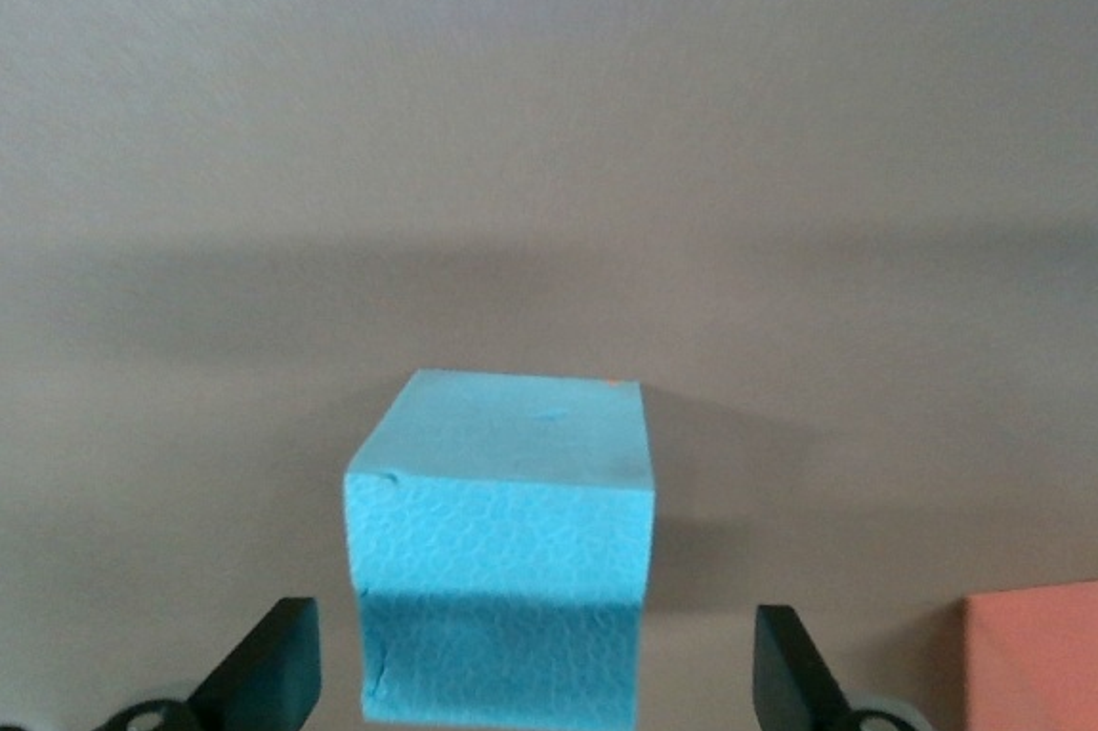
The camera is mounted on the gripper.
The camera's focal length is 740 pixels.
Operator: Would a 1.8in slot accommodate the light blue block located at (505, 546) widthwise?
A) No B) Yes
Robot: A) No
Operator: Work out whether the light blue block located at (505, 546) or the orange block located at (1087, 689) is the more distant one.
A) the light blue block B) the orange block
Robot: B) the orange block
